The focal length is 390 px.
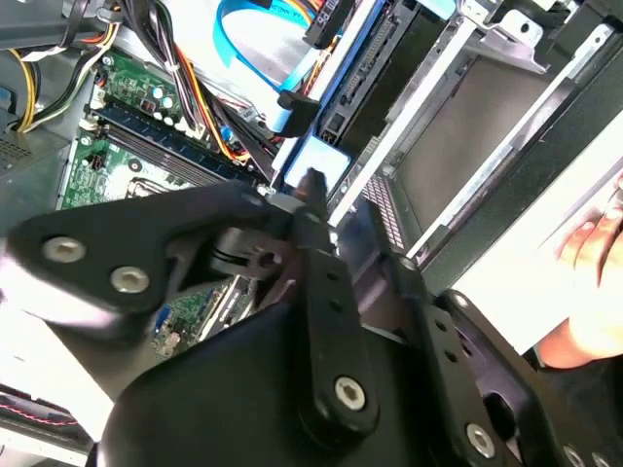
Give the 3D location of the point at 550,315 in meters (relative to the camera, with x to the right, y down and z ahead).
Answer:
(0.268, 0.094, 0.425)

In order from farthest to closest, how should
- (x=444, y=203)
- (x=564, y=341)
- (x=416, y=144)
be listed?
(x=564, y=341) > (x=416, y=144) > (x=444, y=203)

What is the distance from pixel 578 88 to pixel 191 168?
26.0 centimetres

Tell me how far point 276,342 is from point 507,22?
151 mm

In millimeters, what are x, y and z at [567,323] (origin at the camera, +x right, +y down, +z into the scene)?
(296, 106, 439)

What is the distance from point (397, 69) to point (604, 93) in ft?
0.256

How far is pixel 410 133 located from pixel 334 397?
0.297 metres

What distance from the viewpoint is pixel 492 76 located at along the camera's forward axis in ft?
0.792

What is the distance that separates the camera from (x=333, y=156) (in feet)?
0.583

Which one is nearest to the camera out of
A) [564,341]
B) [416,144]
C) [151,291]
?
[151,291]

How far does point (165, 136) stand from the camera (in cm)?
30.4

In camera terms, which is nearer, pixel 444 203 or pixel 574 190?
pixel 444 203

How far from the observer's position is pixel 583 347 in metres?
0.434

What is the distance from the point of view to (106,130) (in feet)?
1.029

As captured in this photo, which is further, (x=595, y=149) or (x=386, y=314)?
(x=595, y=149)

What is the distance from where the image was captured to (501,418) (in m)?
0.096

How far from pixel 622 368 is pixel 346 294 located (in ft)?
1.894

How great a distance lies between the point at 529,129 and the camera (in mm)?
158

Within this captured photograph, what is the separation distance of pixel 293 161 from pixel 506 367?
0.126m

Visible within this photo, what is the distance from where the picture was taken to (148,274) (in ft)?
0.226

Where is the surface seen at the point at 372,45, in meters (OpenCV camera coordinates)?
(0.026, -0.078, 0.161)

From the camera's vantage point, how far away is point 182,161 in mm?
308

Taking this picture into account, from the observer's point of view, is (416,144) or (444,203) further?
(416,144)
